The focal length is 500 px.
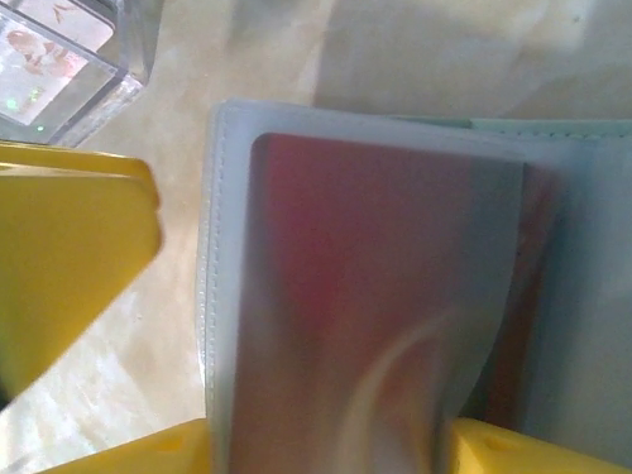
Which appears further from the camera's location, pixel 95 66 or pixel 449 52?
pixel 95 66

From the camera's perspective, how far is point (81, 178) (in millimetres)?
83

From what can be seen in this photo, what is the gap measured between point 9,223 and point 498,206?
0.076 meters

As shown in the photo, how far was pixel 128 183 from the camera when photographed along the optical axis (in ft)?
0.301

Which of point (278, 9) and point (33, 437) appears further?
point (33, 437)

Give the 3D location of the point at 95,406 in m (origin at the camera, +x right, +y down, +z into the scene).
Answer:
(-0.099, 0.076, 0.222)

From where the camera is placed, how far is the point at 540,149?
9.1 cm

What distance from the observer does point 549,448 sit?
7.5cm

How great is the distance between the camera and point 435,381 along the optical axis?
85mm

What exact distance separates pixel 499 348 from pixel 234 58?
11.1 centimetres

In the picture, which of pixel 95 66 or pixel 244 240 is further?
pixel 95 66

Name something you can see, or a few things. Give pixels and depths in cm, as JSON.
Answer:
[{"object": "thin reddish-grey plastic credit card", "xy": [357, 303], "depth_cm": 7.9}]

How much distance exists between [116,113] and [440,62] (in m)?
0.137

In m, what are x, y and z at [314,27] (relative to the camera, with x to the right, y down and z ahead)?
(0.000, -0.054, 0.130)

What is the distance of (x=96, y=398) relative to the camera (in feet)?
0.725

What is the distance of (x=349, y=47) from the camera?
12.2 centimetres

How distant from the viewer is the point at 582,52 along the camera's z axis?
0.088 metres
